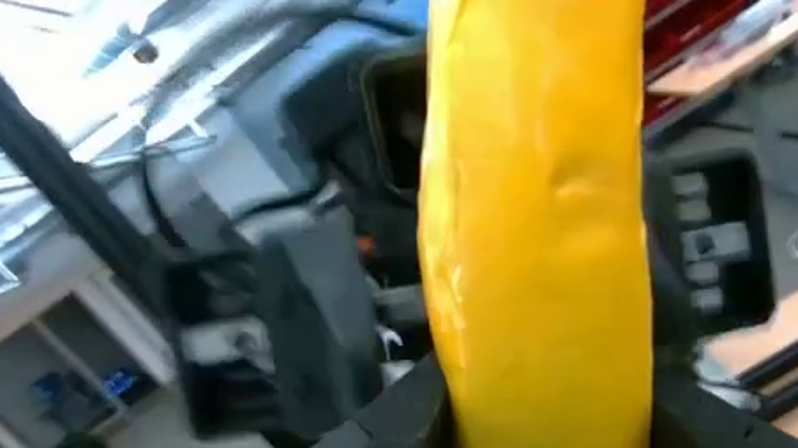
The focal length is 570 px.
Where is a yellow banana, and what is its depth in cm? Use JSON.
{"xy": [541, 235], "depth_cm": 7.3}
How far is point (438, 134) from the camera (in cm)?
7.6
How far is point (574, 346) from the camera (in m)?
0.076
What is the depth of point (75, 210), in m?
0.511
